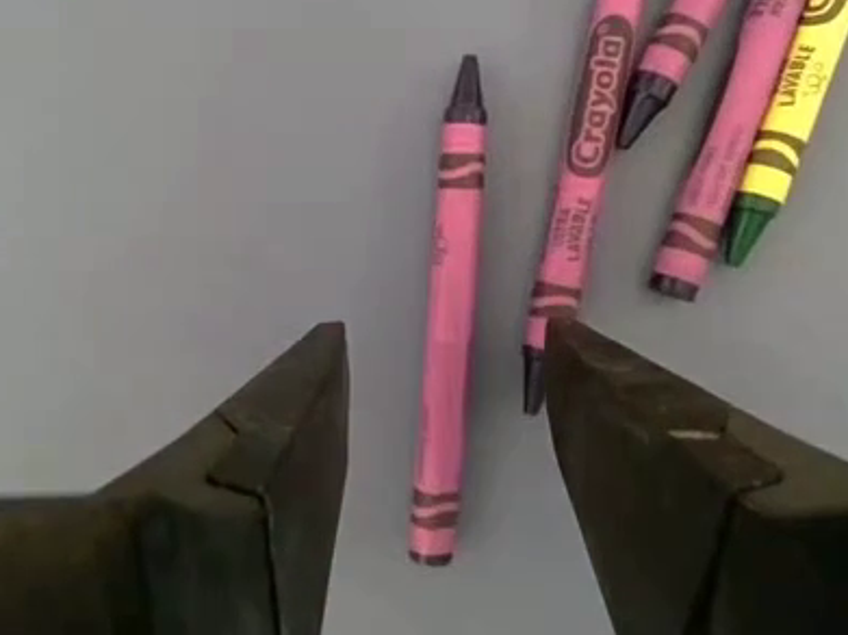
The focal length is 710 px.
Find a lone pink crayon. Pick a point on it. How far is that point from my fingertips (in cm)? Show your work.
Where the fingertips would meet: at (438, 363), depth ≈ 10.9 cm
Lone pink crayon: at (445, 308), depth ≈ 12.1 cm
Forward = object depth - fingertip depth = 12.1 - 10.9 = 1.2 cm
Right of the fingertips ≈ 0.2 cm
Down from the fingertips ≈ -0.7 cm
Total distance = √(forward² + right² + down²) = √(1.2² + 0.2² + (-0.7)²) = 1.4 cm
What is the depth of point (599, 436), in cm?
8.7
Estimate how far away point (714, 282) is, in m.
0.12
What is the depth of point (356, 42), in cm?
12.7
